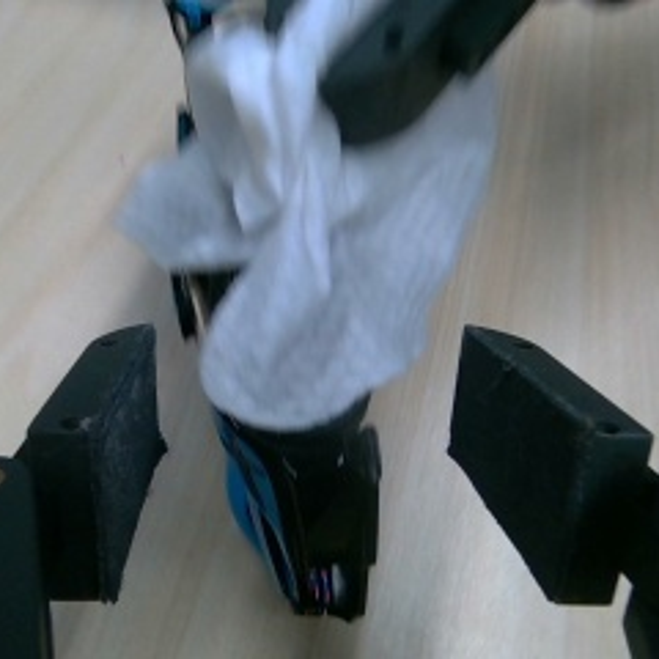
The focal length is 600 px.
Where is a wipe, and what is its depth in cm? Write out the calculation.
Pixel: (339, 221)
Edge pixels: (179, 156), (450, 269)
Size in the image = sqrt((450 - 179)^2 + (269 - 156)^2) = 294 px
True size ≈ 4.9 cm
Distance = focal length * true size / size in the image = 600 * 4.9 / 294 = 10.0 cm
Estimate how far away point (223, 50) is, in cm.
8.2
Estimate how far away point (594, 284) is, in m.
0.186
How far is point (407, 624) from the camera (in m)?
0.136
